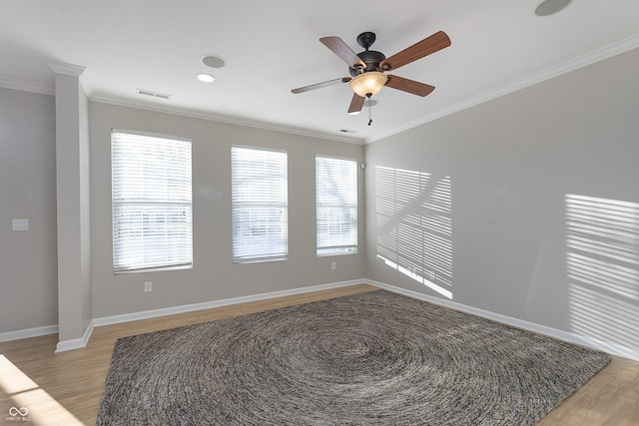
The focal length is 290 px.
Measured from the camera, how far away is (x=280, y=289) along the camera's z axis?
4.68 m

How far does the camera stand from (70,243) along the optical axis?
2.88m

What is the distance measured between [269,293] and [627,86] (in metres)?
4.68

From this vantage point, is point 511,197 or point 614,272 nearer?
point 614,272

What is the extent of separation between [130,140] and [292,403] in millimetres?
3539

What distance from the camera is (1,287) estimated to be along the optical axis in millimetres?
3066

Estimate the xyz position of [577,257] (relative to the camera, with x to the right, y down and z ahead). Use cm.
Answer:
(252, 44, 287)

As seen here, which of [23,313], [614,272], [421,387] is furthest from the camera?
[23,313]

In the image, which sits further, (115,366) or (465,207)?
(465,207)

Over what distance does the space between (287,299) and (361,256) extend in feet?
5.81

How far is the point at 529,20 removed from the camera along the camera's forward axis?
2.23 meters

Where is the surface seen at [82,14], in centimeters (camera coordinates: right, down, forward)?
(-172, -144, 213)

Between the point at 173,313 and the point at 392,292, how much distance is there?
3.26 meters

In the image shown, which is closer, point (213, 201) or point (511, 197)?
point (511, 197)

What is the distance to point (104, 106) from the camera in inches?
139

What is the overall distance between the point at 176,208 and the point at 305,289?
2.37m

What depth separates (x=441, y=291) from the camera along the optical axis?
411cm

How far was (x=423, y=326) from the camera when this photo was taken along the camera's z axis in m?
3.34

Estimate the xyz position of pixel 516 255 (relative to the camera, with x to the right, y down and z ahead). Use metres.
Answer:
(2.24, 0.49, 3.32)

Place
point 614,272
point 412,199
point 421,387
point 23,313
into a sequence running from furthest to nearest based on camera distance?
point 412,199, point 23,313, point 614,272, point 421,387

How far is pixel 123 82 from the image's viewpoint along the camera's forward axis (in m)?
3.18

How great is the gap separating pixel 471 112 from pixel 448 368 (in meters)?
3.05

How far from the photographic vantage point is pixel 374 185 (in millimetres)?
5363
